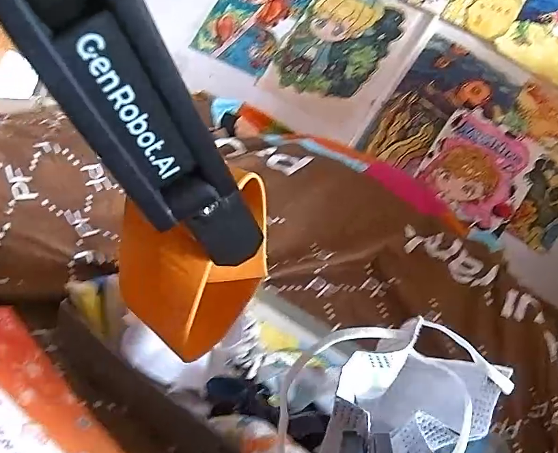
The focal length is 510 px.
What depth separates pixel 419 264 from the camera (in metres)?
0.689

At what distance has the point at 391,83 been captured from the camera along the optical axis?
1.219m

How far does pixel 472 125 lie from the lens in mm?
1157

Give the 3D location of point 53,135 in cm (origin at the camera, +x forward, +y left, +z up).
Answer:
(52.8, 25.5, 11.0)

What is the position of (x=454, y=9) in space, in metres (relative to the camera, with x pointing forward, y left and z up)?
(1.173, -0.421, 0.581)

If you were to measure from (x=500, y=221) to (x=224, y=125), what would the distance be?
67.6 cm

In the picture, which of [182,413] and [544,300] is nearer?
[182,413]

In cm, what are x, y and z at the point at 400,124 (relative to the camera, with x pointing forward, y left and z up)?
(120.9, -28.9, 25.6)

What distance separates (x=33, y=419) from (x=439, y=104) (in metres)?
1.165

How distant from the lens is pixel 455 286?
0.671m

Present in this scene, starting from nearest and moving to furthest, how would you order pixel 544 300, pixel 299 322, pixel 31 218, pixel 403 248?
pixel 31 218, pixel 299 322, pixel 403 248, pixel 544 300

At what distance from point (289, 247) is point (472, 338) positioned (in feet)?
0.861

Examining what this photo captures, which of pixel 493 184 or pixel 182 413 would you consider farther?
pixel 493 184

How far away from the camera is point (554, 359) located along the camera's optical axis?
0.582 metres

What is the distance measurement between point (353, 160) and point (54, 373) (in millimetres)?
698

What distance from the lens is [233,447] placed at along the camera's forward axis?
0.270 m

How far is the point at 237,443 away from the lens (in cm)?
26.8

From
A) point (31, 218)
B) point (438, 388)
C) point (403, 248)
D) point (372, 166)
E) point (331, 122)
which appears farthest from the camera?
point (331, 122)

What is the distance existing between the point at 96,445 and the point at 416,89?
115.8 centimetres

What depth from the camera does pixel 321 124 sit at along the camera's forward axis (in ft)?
4.156

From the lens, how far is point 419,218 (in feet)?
2.574

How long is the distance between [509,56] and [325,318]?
929 millimetres
